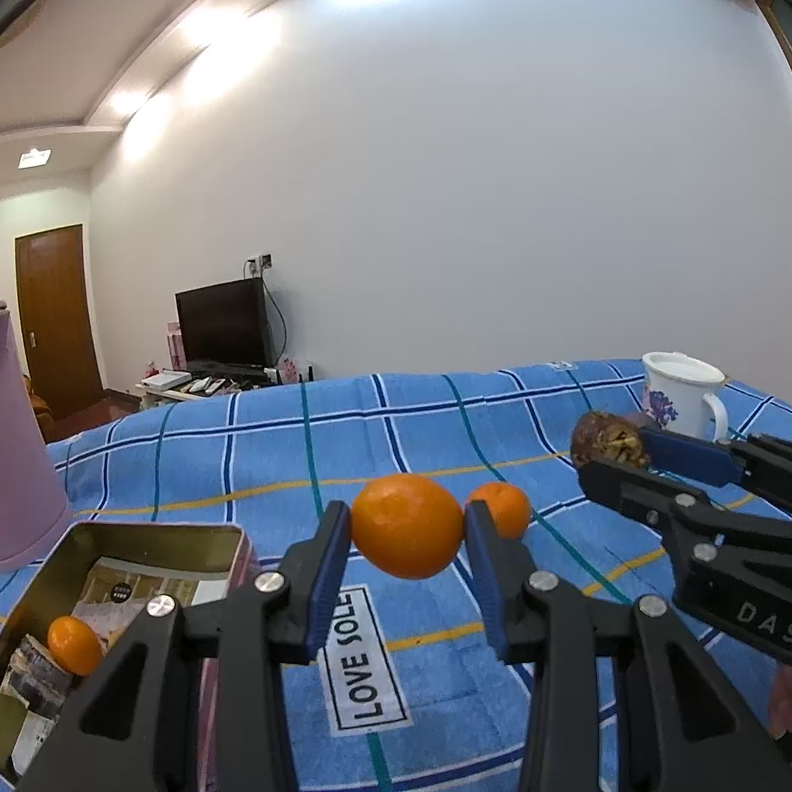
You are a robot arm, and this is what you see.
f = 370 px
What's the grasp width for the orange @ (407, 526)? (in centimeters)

That'd be about 3.8 centimeters.

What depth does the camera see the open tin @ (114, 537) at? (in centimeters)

Estimated at 18.8 centimeters.

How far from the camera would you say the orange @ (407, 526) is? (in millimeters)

The depth is 112 millimeters.

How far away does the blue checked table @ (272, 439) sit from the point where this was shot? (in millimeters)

Looks like 330 millimeters.

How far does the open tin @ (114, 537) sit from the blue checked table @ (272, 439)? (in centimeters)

It comes to 17.3 centimeters.

